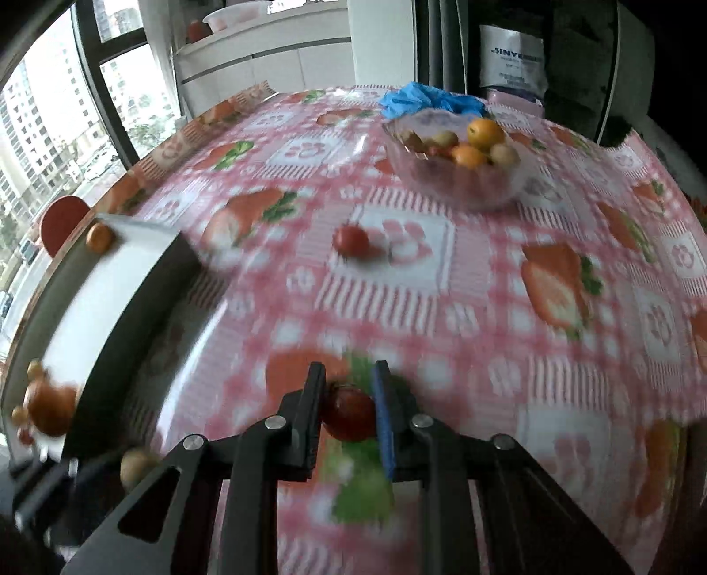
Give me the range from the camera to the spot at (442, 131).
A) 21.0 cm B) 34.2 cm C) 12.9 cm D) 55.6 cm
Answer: A)
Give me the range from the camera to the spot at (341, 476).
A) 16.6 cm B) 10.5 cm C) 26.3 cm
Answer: B)
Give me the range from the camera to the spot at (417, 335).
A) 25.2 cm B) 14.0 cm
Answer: B)
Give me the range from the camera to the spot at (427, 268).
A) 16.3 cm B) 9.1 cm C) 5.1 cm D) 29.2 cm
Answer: A)
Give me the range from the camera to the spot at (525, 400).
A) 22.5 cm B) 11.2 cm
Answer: B)
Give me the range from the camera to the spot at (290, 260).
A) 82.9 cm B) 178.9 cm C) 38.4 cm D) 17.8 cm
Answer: D)
